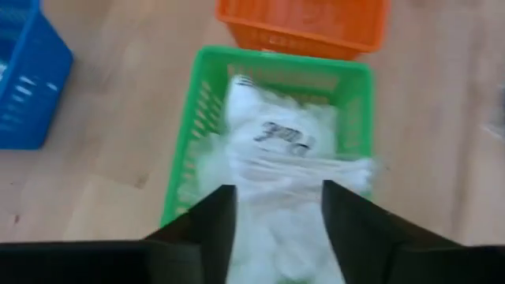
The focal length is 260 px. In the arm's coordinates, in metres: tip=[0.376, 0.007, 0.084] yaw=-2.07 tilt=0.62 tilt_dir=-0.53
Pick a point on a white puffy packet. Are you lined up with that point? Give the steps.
White puffy packet: pixel (285, 158)
Where the gripper would land, going straight down: (272, 195)
Error right in the picture ≈ 0.007 m
Error up in the picture ≈ 0.020 m
Picture right, in the arm's axes = (cos(yaw), sin(yaw)) = (cos(-2.07), sin(-2.07)) = (-0.479, -0.878)
Picture up, in the arm's axes = (-sin(yaw), cos(yaw)) = (0.878, -0.479)
Move = error right · picture right + error up · picture up = 0.007 · (-0.479, -0.878) + 0.020 · (0.878, -0.479) = (0.014, -0.016) m
New position = tip + move = (0.376, 0.007) + (0.014, -0.016) = (0.390, -0.009) m
Distance to move = √(0.014² + (-0.016)²) = 0.021 m
Lined up (within 0.02 m)? 0.021 ≥ 0.02, so no
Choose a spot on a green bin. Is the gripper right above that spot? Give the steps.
Green bin: pixel (189, 135)
Where the gripper would land, going straight down: (272, 195)
Error right in the picture ≈ -0.050 m
Error up in the picture ≈ 0.038 m
Picture right, in the arm's axes = (cos(yaw), sin(yaw)) = (cos(-2.07), sin(-2.07)) = (-0.479, -0.878)
Picture up, in the arm's axes = (-sin(yaw), cos(yaw)) = (0.878, -0.479)
Move = error right · picture right + error up · picture up = -0.050 · (-0.479, -0.878) + 0.038 · (0.878, -0.479) = (0.057, 0.026) m
New position = tip + move = (0.376, 0.007) + (0.057, 0.026) = (0.433, 0.033) m
Distance to move = √(0.057² + 0.026²) = 0.063 m
Lined up (within 0.02 m)? 0.063 ≥ 0.02, so no
